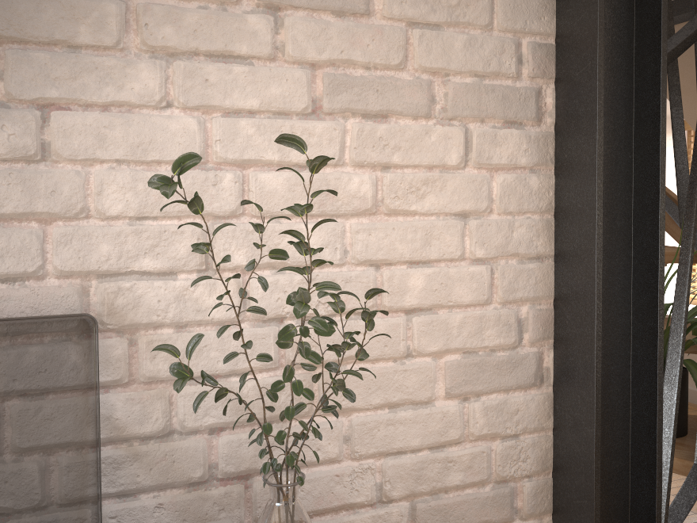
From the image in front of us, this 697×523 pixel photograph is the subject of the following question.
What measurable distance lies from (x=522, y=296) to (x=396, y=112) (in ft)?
1.19

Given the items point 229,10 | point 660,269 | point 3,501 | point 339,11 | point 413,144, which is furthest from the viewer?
point 660,269

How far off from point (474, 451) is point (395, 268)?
0.32 metres

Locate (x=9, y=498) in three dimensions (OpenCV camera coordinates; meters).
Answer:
(-0.40, 0.28, 0.84)

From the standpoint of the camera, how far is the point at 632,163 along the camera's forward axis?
1.16m

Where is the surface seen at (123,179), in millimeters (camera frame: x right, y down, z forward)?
(-287, -104, 883)

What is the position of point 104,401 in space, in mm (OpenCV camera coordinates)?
(-310, 177, 898)

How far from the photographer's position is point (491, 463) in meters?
1.14

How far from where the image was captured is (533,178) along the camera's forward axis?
44.5 inches

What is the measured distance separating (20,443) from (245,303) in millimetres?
318

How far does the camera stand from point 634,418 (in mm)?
1187

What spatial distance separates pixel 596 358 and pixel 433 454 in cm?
29

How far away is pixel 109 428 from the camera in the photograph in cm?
90

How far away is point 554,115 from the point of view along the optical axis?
44.7 inches

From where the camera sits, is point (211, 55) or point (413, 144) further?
point (413, 144)

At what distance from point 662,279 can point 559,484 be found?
37 cm

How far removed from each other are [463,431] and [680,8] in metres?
2.91

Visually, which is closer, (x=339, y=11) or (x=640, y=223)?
(x=339, y=11)

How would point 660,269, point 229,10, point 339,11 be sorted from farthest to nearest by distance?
point 660,269 > point 339,11 > point 229,10

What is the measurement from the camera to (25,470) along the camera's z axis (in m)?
0.84

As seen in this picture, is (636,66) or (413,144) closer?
(413,144)

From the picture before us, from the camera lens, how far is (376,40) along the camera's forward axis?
39.5 inches

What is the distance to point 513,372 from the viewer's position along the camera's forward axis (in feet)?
3.75
